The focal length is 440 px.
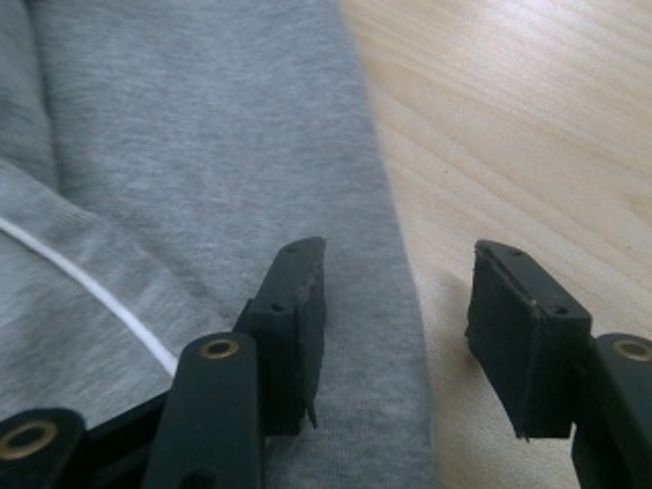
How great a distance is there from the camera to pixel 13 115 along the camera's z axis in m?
0.116

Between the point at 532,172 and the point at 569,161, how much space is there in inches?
0.49

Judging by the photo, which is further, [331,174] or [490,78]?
[490,78]

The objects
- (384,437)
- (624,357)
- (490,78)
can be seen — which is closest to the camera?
(624,357)

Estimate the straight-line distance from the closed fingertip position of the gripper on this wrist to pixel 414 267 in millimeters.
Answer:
7

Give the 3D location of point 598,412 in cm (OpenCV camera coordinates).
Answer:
(3.9, 2.4, 6.0)

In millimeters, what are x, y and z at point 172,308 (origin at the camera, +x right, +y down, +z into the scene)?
(-33, 14, 97)

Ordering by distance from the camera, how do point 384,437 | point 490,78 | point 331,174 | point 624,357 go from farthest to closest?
1. point 490,78
2. point 331,174
3. point 384,437
4. point 624,357

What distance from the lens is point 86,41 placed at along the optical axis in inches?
5.41

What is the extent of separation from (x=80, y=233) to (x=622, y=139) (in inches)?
6.03

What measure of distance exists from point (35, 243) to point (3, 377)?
0.028 meters

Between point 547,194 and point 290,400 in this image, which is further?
point 547,194

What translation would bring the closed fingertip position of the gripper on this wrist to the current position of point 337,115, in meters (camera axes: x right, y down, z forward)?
(-0.014, -0.043, 0.012)

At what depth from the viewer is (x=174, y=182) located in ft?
0.370

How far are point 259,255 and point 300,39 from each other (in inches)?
2.98

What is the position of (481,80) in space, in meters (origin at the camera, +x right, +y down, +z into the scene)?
(0.051, -0.054, 0.141)

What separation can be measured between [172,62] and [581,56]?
133mm

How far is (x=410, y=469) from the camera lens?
85 mm

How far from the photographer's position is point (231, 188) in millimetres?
112

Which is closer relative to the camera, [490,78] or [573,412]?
[573,412]

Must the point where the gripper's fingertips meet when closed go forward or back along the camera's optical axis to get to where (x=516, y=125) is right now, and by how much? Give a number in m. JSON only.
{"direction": "forward", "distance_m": 0.023}

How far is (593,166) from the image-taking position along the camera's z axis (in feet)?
0.422

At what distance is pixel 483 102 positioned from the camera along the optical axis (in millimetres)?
138

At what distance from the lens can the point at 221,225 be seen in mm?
106

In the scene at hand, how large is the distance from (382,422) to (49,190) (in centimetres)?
9.0

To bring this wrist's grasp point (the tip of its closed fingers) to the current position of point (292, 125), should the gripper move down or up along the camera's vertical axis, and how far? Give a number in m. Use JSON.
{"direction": "up", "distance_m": 0.039}

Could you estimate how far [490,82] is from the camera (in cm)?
14.1
